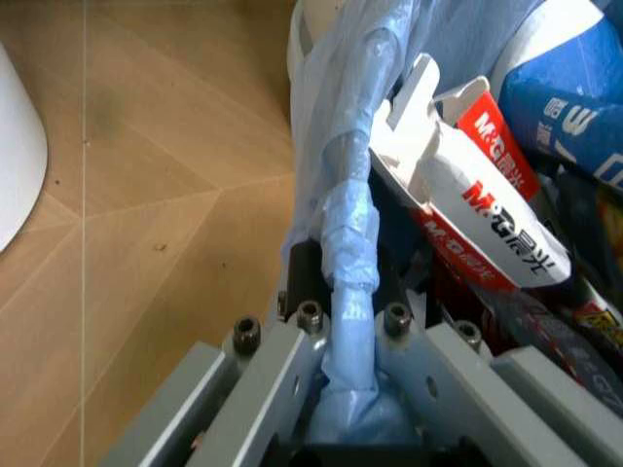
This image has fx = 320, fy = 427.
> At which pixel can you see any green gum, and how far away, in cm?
Green gum not visible
> Find a blue bag. Give the pixel, then the depth in cm.
<340, 146>, 9.7 centimetres
> Estimate how far from the lens the red-white packet at <486, 204> is. [cm]
9.0
> Quick one: depth of the point at <256, 143>? [cm]
57.0
